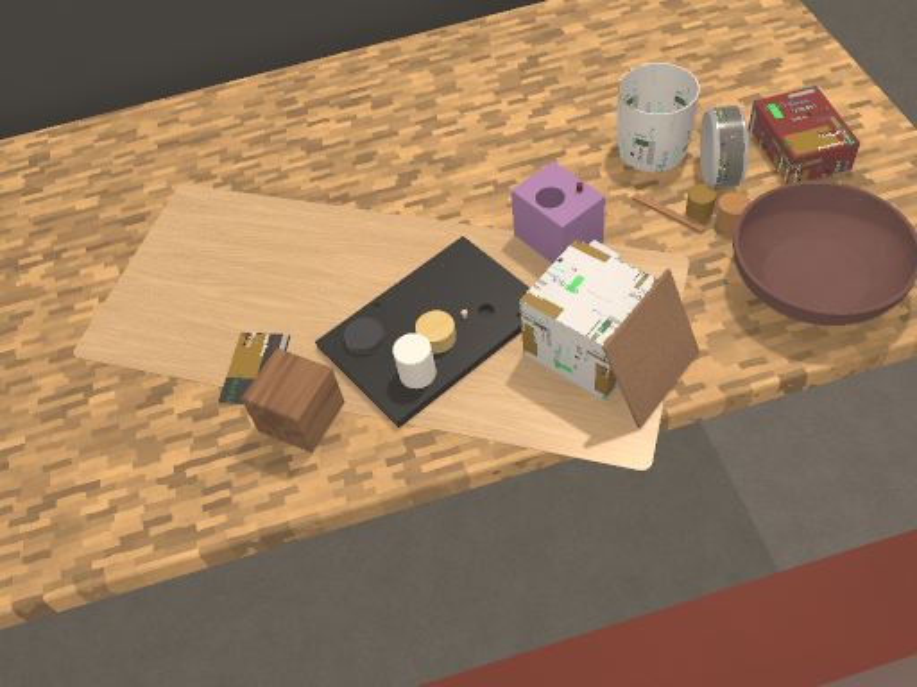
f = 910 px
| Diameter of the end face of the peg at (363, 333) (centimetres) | 4 centimeters |
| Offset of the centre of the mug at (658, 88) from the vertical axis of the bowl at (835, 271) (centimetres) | 25 centimeters |
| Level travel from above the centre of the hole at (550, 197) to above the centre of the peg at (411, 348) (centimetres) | 22 centimeters |
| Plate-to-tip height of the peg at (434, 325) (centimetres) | 2 centimeters |
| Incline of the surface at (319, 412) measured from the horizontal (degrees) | 90 degrees |
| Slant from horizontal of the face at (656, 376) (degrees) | 66 degrees |
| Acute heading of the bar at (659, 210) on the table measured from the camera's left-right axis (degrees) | 42 degrees |
